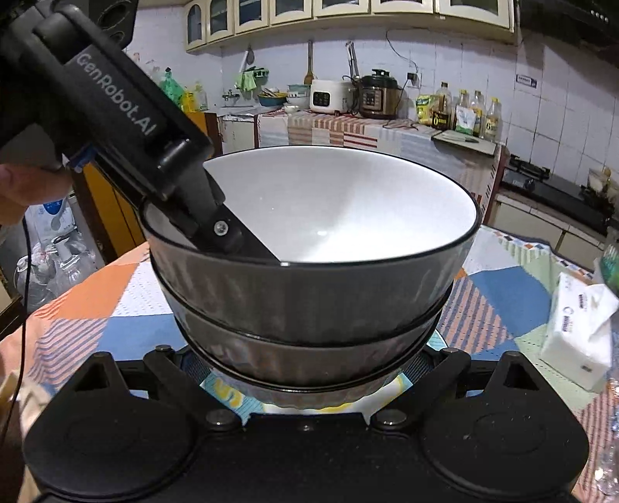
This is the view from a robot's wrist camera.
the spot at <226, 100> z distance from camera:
211.6 cm
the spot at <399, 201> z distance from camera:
13.0 cm
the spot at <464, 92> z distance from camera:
109.4 cm
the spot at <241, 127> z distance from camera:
163.0 cm
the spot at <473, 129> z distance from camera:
113.5 cm
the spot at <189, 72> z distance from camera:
189.5 cm
